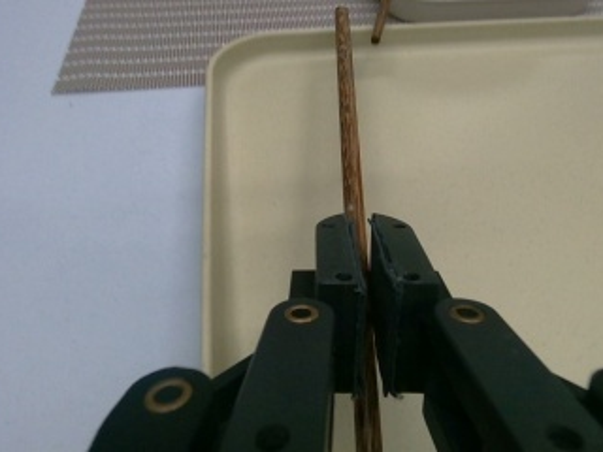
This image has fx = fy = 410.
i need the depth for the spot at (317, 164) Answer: Roughly 7 in.
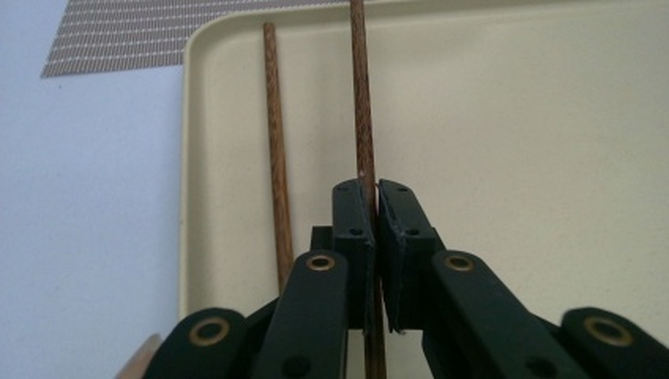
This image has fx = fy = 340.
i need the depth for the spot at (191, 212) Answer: Roughly 5 in.
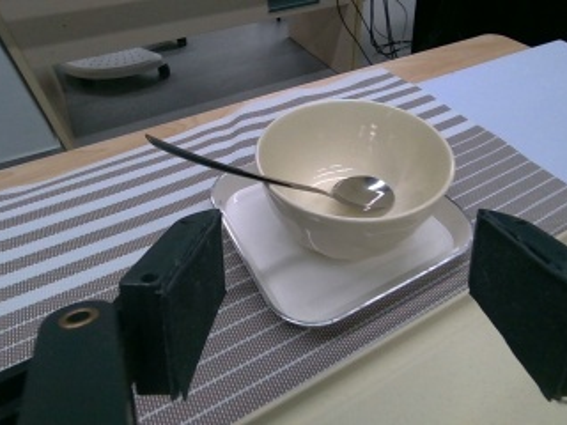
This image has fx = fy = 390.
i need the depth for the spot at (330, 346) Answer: Roughly 9 in.
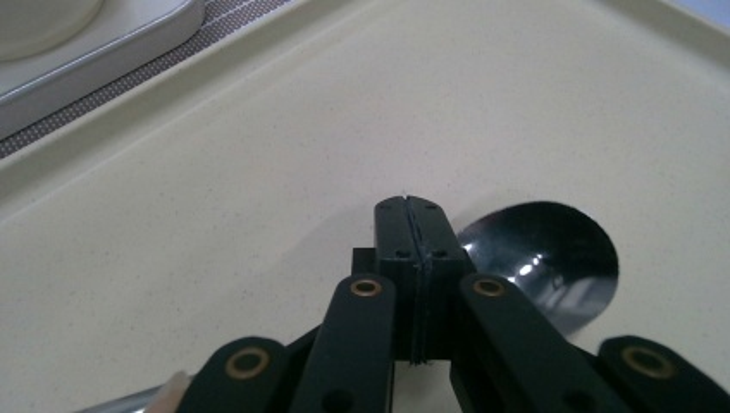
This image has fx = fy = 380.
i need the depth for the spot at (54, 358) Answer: Roughly 4 in.
